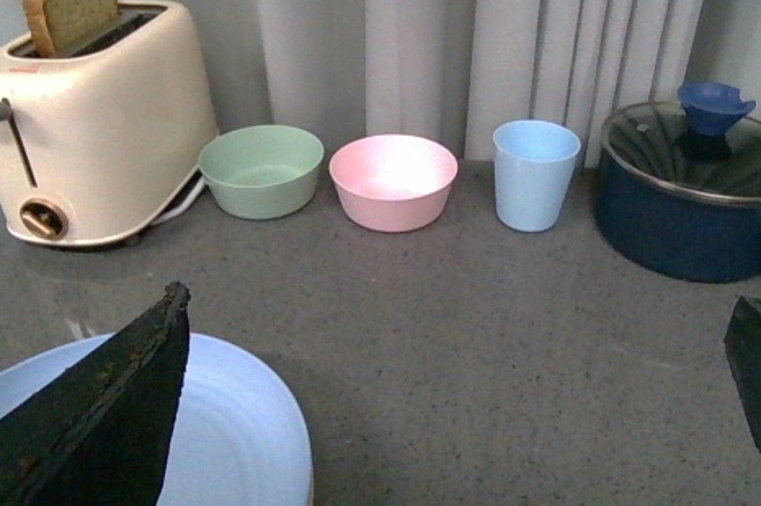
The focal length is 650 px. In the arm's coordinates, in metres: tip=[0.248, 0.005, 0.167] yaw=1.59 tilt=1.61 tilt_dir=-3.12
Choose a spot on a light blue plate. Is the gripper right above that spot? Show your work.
Light blue plate: at (227, 457)
Where the gripper would land: below the picture
Offset right in the picture ≈ -0.113 m
Offset up in the picture ≈ 0.170 m
Picture right, in the arm's axes = (cos(yaw), sin(yaw)) = (cos(1.59), sin(1.59)) = (-0.019, 1.000)
Picture up, in the arm's axes = (-sin(yaw), cos(yaw)) = (-1.000, -0.019)
Move = offset right · picture right + offset up · picture up = -0.113 · (-0.019, 1.000) + 0.170 · (-1.000, -0.019) = (-0.168, -0.116) m
Target = tip + move = (0.248, 0.005) + (-0.168, -0.116) = (0.080, -0.111) m
Distance to move = √((-0.168)² + (-0.116)²) = 0.204 m
Lined up (within 0.02 m)? 0.204 ≥ 0.02, so no
